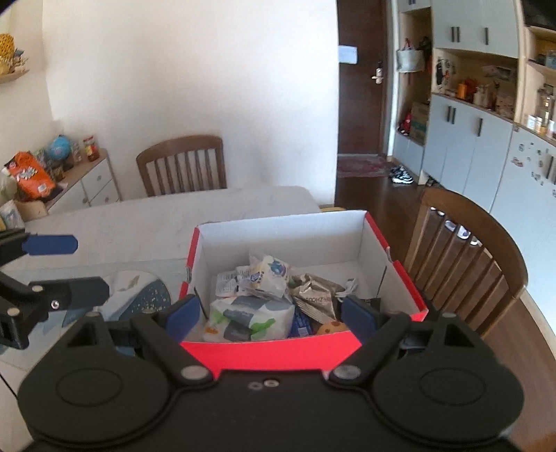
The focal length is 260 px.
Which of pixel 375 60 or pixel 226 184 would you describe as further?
pixel 375 60

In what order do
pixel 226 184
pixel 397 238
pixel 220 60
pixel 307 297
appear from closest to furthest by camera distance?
pixel 307 297, pixel 220 60, pixel 226 184, pixel 397 238

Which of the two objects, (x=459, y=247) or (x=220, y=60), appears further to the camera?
(x=459, y=247)

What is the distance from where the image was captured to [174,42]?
0.917 meters

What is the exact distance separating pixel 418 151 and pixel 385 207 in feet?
2.794

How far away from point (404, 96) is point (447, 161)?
1.066 meters

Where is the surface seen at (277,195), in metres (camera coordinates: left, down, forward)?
(-0.014, -0.111, 0.687)

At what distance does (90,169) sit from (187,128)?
555 millimetres

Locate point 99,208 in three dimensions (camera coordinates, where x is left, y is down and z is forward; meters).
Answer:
(0.567, -0.096, 0.709)

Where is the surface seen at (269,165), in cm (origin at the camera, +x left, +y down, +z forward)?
(1.7, -39.2, 136.9)

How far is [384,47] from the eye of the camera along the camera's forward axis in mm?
2176

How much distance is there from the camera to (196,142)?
118.8 centimetres

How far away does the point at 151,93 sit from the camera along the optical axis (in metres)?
1.059

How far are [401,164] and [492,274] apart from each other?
1.805 m

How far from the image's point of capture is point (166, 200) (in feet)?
2.325

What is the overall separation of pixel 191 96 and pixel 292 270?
1.087 meters

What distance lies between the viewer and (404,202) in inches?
83.18

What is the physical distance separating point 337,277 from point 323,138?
1062mm

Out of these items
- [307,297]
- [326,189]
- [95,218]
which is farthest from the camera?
[326,189]

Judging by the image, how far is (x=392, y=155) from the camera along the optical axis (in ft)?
9.240

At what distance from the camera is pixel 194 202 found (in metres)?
0.686

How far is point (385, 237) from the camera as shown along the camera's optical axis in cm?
174.9

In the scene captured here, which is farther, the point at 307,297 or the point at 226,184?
the point at 226,184
